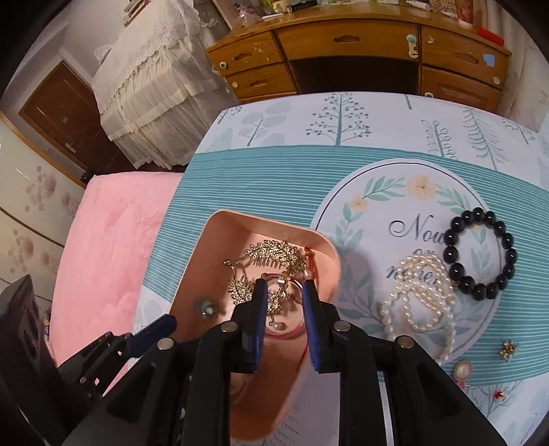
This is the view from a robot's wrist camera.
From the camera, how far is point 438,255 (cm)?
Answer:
14.8
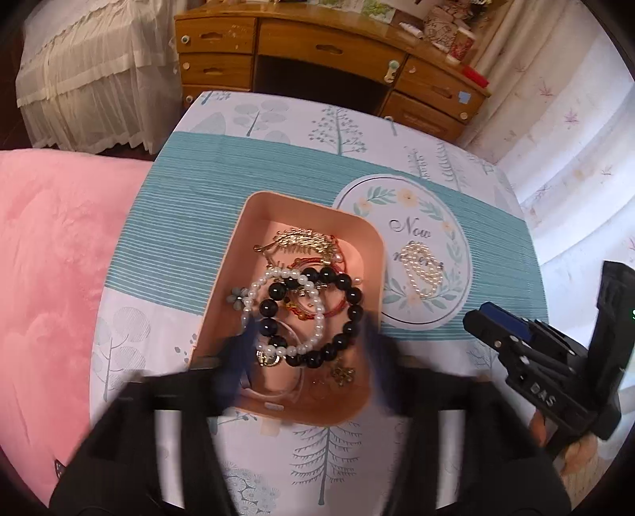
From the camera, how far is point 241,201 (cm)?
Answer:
25.5
